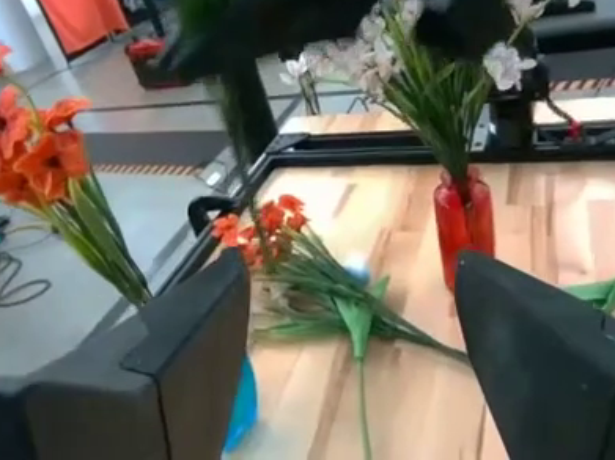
Side offset from my fingertips to the red vase?
Options: right: 13.4 centimeters | left: 13.4 centimeters
right: 13.4 centimeters
60 centimeters forward along the gripper axis — would that still leave it short of the red vase?
Options: Yes | No
No
